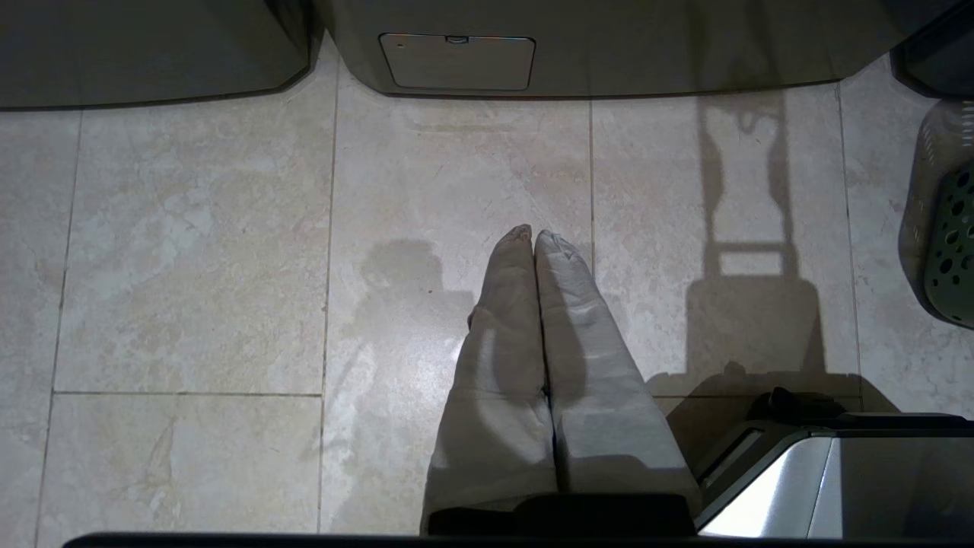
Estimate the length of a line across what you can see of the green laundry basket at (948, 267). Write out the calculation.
Actual size ≈ 18.3 cm
Edge pixels: (948, 173), (948, 320)
Size in pixels = 320 - 173 = 147 px
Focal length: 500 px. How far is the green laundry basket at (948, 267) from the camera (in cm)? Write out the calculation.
Depth = focal length * actual size / size in pixels = 500 * 18.3 / 147 = 62.2 cm
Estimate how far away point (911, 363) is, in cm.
62.0
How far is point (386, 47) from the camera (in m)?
0.54
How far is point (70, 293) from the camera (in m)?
0.64
